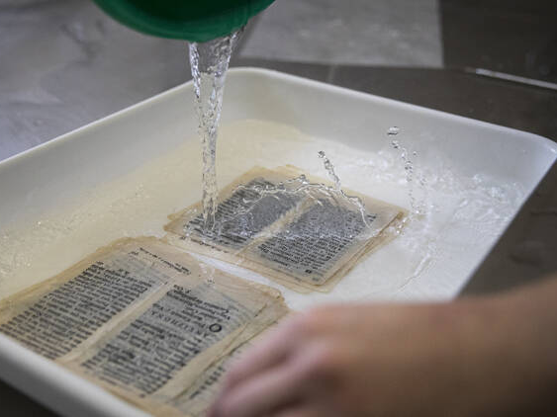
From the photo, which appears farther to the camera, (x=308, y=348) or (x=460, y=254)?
(x=460, y=254)

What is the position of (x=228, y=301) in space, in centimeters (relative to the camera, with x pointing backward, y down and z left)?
(-52, 7, 4)

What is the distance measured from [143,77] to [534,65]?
0.65m

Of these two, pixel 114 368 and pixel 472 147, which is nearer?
pixel 114 368

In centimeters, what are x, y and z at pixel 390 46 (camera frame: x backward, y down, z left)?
(-119, -29, -20)

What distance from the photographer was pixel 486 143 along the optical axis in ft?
2.31

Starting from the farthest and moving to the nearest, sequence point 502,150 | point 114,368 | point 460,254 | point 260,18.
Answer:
point 260,18 > point 502,150 > point 460,254 > point 114,368

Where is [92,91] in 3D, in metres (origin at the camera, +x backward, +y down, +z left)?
(-0.97, -0.18, 0.28)

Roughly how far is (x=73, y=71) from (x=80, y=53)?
0.30 feet

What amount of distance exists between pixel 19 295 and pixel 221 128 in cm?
36

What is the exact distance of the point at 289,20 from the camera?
51.6 inches

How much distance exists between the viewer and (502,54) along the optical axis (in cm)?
115

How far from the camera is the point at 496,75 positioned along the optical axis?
1.06 metres

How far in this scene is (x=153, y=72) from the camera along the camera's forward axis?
106 centimetres

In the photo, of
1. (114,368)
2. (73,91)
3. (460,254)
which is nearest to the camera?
(114,368)

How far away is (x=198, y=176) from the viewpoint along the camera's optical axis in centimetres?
71

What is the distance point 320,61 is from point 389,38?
20cm

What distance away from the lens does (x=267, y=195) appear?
678 mm

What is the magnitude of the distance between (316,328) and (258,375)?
0.04 metres

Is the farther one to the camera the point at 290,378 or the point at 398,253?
the point at 398,253

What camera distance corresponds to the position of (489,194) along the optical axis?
0.68 m

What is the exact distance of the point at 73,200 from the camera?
0.64 m

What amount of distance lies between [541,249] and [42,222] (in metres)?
0.43
